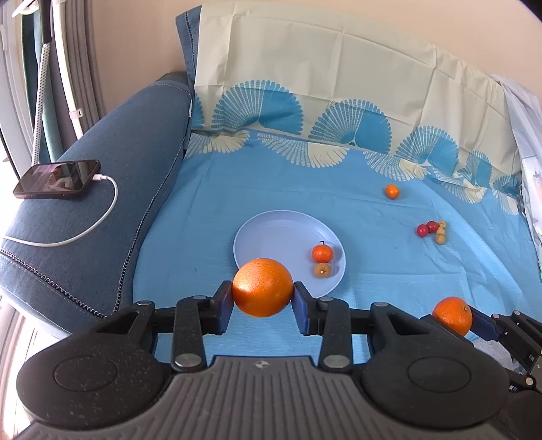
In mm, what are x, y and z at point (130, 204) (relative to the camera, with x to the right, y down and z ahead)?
(-218, -37, 367)

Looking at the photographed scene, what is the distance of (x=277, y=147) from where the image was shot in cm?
67.0

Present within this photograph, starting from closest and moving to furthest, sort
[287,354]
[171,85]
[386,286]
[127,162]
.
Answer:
[287,354]
[127,162]
[386,286]
[171,85]

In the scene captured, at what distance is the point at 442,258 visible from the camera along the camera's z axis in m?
0.472

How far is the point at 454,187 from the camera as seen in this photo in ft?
2.213

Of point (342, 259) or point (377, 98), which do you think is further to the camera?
point (377, 98)

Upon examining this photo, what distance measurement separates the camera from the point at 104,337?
0.203 ft

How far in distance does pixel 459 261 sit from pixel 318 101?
56.3 cm

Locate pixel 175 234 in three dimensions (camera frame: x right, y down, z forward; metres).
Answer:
(-0.160, 0.013, 0.435)

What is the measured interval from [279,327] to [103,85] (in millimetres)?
1061

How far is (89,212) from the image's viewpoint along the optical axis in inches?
10.81

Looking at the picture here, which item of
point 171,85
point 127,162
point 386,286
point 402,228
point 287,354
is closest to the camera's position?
point 287,354

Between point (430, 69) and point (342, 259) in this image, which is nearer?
point (342, 259)

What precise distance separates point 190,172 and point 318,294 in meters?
0.401

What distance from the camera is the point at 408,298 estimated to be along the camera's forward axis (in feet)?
1.317

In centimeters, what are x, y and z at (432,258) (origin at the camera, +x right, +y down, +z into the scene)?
(37.7, 7.0, 47.4)

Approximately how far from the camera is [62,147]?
636 mm

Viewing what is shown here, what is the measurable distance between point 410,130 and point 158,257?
0.789m

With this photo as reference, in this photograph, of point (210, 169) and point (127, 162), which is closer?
point (127, 162)

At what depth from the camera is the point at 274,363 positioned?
0.198ft

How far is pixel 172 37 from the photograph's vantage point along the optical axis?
2.112 feet

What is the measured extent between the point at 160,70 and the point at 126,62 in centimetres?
15.2

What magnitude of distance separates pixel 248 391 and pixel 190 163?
615mm
